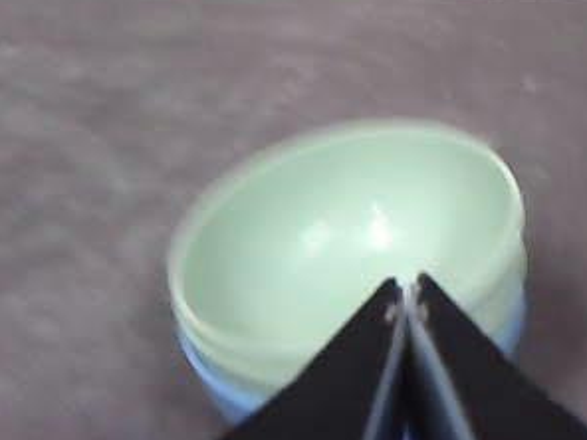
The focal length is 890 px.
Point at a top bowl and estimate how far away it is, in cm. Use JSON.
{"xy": [342, 209], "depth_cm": 41.8}
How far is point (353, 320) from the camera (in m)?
0.114
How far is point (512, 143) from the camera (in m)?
0.558
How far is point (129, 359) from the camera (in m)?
0.409
